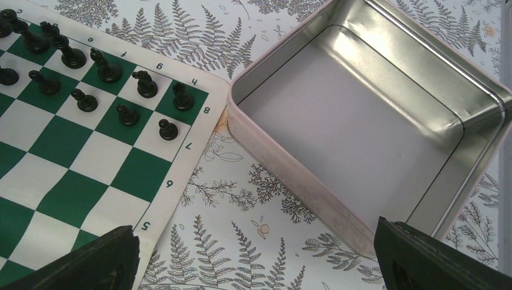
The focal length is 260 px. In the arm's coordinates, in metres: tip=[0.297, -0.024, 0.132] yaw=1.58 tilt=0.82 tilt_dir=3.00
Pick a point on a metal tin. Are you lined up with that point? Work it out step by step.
Metal tin: at (368, 115)
Going straight down, the gripper lands at: (240, 242)
Gap right in the picture ≈ 0.125 m
Gap up in the picture ≈ 0.121 m
Picture right, in the arm's axes = (cos(yaw), sin(yaw)) = (cos(1.58), sin(1.58)) = (-0.009, 1.000)
Picture up, in the arm's axes = (-sin(yaw), cos(yaw)) = (-1.000, -0.009)
Move = gap right * picture right + gap up * picture up = 0.125 * (-0.009, 1.000) + 0.121 * (-1.000, -0.009) = (-0.122, 0.124) m
Goal = tip + move = (0.297, -0.024) + (-0.122, 0.124) = (0.175, 0.100) m
Distance to move = sqrt((-0.122)^2 + 0.124^2) = 0.174 m
Lined up (within 0.02 m)? 0.174 >= 0.02, so no
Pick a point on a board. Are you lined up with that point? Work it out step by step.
Board: at (95, 174)
Going straight down, the gripper lands at: (240, 242)
Gap right in the picture ≈ -0.121 m
Gap up in the picture ≈ 0.051 m
Picture right, in the arm's axes = (cos(yaw), sin(yaw)) = (cos(1.58), sin(1.58)) = (-0.009, 1.000)
Picture up, in the arm's axes = (-sin(yaw), cos(yaw)) = (-1.000, -0.009)
Move = gap right * picture right + gap up * picture up = -0.121 * (-0.009, 1.000) + 0.051 * (-1.000, -0.009) = (-0.050, -0.121) m
Goal = tip + move = (0.297, -0.024) + (-0.050, -0.121) = (0.247, -0.145) m
Distance to move = sqrt((-0.050)^2 + (-0.121)^2) = 0.131 m
Lined up (within 0.02 m)? 0.131 >= 0.02, so no
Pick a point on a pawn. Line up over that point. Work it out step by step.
Pawn: at (87, 102)
Going straight down, the gripper lands at: (240, 242)
Gap right in the picture ≈ -0.136 m
Gap up in the picture ≈ 0.112 m
Picture right, in the arm's axes = (cos(yaw), sin(yaw)) = (cos(1.58), sin(1.58)) = (-0.009, 1.000)
Picture up, in the arm's axes = (-sin(yaw), cos(yaw)) = (-1.000, -0.009)
Move = gap right * picture right + gap up * picture up = -0.136 * (-0.009, 1.000) + 0.112 * (-1.000, -0.009) = (-0.111, -0.137) m
Goal = tip + move = (0.297, -0.024) + (-0.111, -0.137) = (0.186, -0.161) m
Distance to move = sqrt((-0.111)^2 + (-0.137)^2) = 0.176 m
Lined up before moving (within 0.02 m)? 0.176 >= 0.02, so no
